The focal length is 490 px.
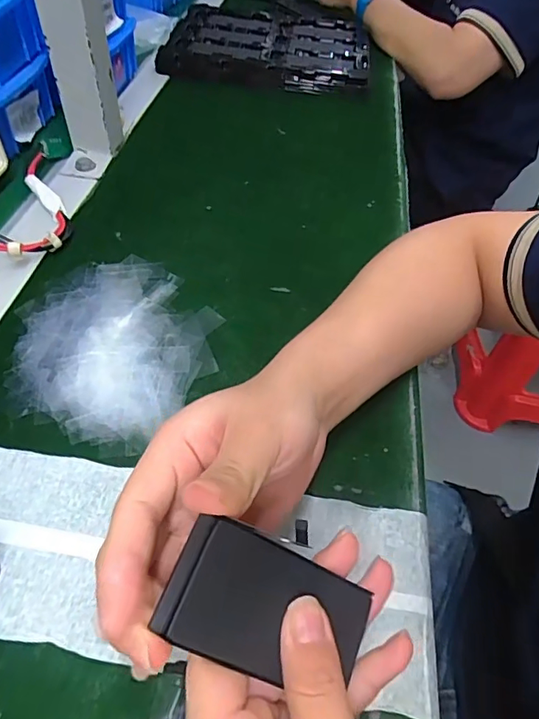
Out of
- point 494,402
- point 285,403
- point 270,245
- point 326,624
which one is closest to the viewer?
point 326,624

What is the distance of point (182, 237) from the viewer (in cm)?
42.3

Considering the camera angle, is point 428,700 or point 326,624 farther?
point 428,700

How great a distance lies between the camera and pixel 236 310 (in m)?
0.37

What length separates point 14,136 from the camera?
1.495ft

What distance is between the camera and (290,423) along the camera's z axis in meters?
0.21

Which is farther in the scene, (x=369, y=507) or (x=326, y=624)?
(x=369, y=507)

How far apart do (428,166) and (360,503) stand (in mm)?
746

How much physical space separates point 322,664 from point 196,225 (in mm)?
356

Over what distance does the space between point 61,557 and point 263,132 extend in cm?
46.8

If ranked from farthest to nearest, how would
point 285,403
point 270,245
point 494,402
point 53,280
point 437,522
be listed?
point 494,402 > point 437,522 > point 270,245 > point 53,280 > point 285,403

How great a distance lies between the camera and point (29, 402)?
31.3 cm

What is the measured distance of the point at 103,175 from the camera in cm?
46.5

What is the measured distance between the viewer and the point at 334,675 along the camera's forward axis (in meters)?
0.16

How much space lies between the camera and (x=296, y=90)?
0.58 metres

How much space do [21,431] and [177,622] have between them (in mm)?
192

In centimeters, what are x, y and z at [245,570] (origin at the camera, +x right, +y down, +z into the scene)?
(-0.8, 7.0, 17.2)

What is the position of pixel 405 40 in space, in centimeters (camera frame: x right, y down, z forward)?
(18.4, -43.3, 61.8)

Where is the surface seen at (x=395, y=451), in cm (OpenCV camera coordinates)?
(8.0, 5.7, 31.1)

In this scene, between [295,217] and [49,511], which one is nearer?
[49,511]

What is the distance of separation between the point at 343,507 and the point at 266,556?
0.12 m

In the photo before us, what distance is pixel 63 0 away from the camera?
1.196 feet

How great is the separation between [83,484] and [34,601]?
0.06m
